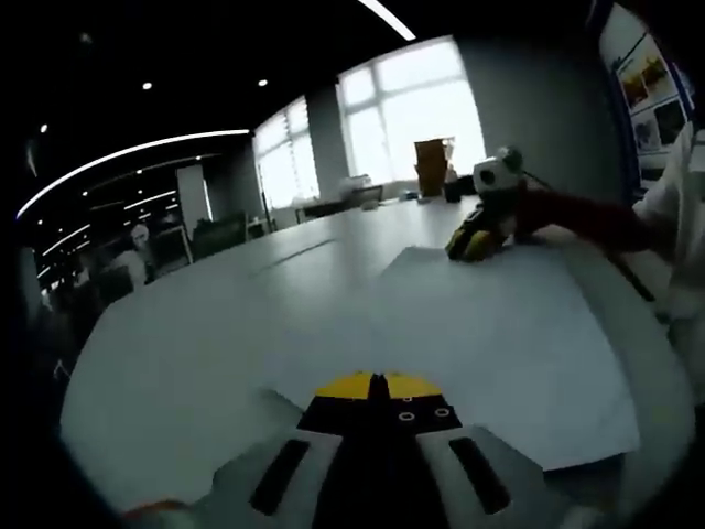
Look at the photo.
> Which of point (241,163) or point (436,228) is the shorter distance from the camera?
Comparing point (241,163) with point (436,228), the nearer to the camera is point (436,228).
> How much deeper does point (535,165) sit in the image than point (475,236)? In meters, please.
In this image, point (535,165) is behind point (475,236) by roughly 1.46 metres.
> Can you tell how far point (458,121) is from the camera? In meters, please.
The distance between the lens and point (458,121) is 2.02 metres.
> How far into the scene is point (307,157), counting from the camera? In meters, please.
Point (307,157) is at a depth of 3.28 metres.
> How far away does point (303,118) sit from the point where this was shot? In meters, please.
The camera sees point (303,118) at a depth of 3.08 metres.
> What's the as-the-crow-flies distance from point (458,121) to point (307,157)? In meters, please.
The distance separating point (458,121) and point (307,157) is roughly 2.33 metres.
